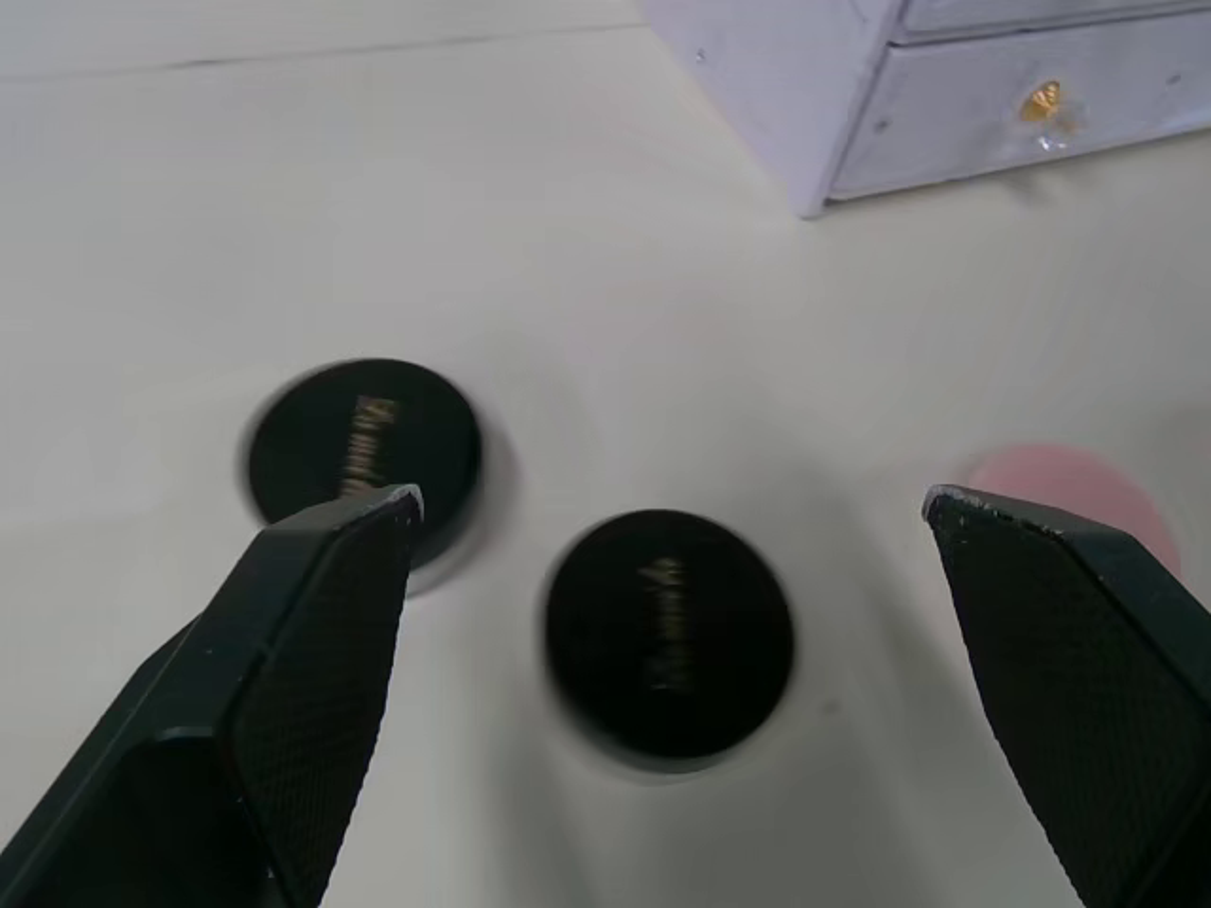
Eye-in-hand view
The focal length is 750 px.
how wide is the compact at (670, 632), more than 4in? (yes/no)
No.
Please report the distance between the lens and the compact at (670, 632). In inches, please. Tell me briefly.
Roughly 5.7in.
